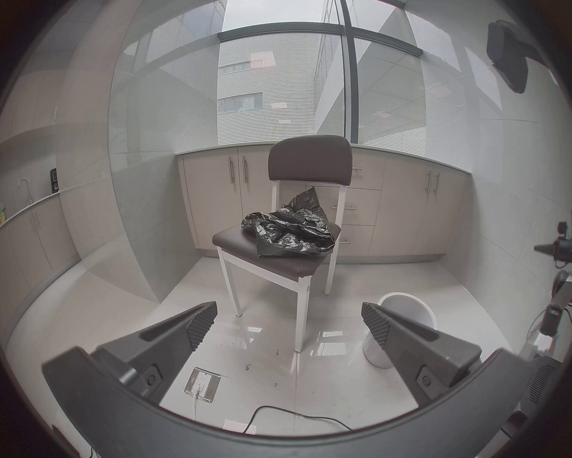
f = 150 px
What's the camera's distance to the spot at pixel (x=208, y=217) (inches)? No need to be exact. roughly 37 in
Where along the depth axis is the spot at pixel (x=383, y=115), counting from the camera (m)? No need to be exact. roughly 0.99 m
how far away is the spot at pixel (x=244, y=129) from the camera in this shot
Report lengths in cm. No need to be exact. roughly 117 cm
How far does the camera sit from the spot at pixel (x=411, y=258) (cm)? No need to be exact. roughly 103 cm
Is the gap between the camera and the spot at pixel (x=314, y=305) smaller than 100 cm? yes
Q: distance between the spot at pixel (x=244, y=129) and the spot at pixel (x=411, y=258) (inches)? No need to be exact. roughly 70 in
